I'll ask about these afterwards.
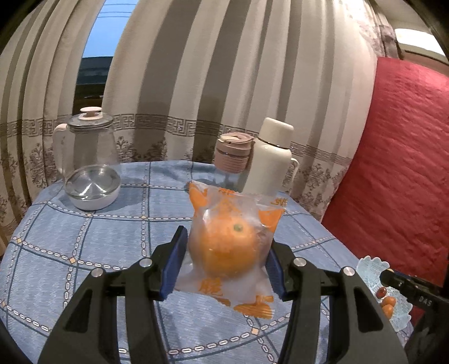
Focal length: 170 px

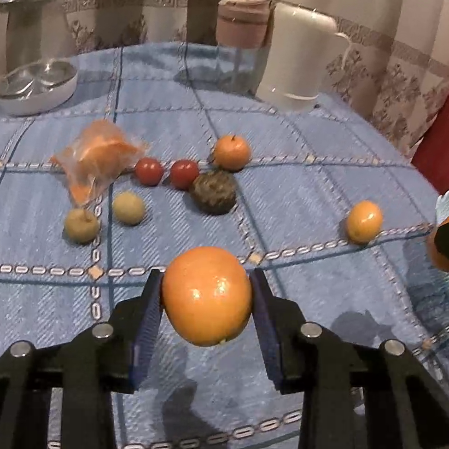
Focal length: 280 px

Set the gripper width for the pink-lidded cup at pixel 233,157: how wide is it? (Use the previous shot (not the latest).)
Around 0.087 m

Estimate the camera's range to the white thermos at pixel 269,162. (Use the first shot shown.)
Around 0.417 m

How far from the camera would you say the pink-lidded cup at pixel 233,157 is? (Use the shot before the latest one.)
Around 0.409 m

